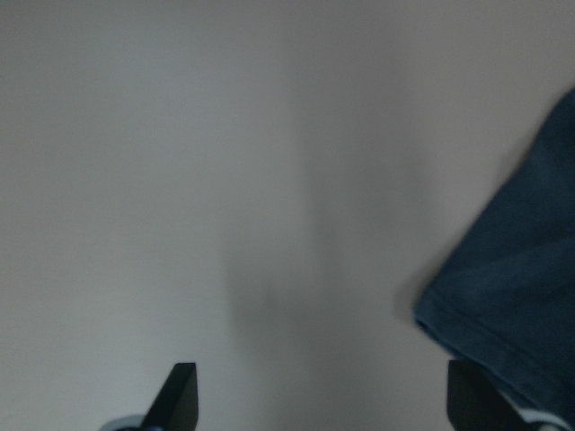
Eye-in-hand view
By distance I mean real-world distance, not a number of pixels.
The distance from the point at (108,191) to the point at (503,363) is 32.2 centimeters.
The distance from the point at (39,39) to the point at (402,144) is 32.9 centimeters.
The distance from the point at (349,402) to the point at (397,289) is 8.7 centimeters.
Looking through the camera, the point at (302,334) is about 30.1 centimeters away.
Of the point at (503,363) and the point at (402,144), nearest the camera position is the point at (503,363).
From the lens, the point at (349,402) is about 28.6 centimeters away.
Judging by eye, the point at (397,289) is 31.2 centimeters from the camera.
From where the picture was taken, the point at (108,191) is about 33.1 centimeters away.
